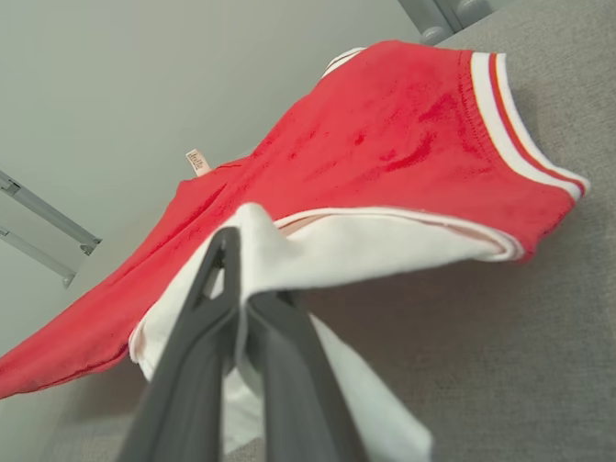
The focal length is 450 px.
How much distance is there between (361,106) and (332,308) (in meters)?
0.15

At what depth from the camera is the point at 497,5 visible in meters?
0.63

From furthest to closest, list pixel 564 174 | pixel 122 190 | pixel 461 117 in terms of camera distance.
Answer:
pixel 122 190, pixel 461 117, pixel 564 174

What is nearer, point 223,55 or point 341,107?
point 341,107

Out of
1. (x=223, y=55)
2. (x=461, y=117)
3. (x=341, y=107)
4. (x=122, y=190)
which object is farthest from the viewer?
(x=122, y=190)

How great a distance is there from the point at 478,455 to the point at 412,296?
0.243 ft

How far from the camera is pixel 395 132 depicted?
29.0 cm

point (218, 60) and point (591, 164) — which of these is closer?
point (591, 164)

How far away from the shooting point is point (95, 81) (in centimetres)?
77.1

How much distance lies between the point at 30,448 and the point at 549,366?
45.8 centimetres

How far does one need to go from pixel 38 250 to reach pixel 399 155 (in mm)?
1050

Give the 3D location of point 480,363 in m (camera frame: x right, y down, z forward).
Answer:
(0.068, 0.053, 0.199)

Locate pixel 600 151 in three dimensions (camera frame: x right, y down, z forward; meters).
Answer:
(0.127, -0.035, 0.218)

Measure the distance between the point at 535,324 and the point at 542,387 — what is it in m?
0.02

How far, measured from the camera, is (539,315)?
7.68 inches

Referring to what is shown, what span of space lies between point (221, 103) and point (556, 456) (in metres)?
0.72

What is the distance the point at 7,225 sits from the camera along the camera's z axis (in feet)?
3.26

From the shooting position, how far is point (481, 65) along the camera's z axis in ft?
0.88

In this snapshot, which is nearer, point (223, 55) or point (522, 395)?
point (522, 395)

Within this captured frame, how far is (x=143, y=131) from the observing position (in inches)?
33.43

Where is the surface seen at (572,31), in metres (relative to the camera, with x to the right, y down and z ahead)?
(0.151, -0.115, 0.280)

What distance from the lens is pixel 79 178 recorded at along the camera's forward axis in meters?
0.97

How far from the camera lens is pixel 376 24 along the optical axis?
650mm
